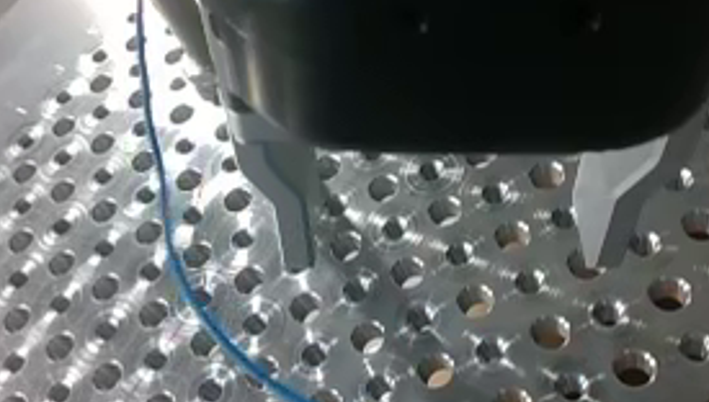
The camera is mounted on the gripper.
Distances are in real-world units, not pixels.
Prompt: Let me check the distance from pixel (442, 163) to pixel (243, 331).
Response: 0.070 m.

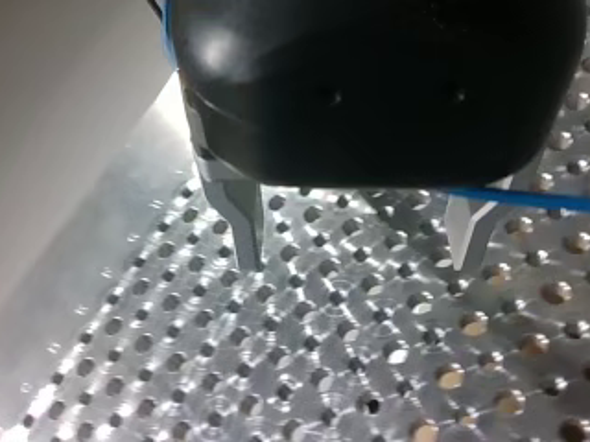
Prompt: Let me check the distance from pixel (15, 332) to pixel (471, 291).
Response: 0.209 m.

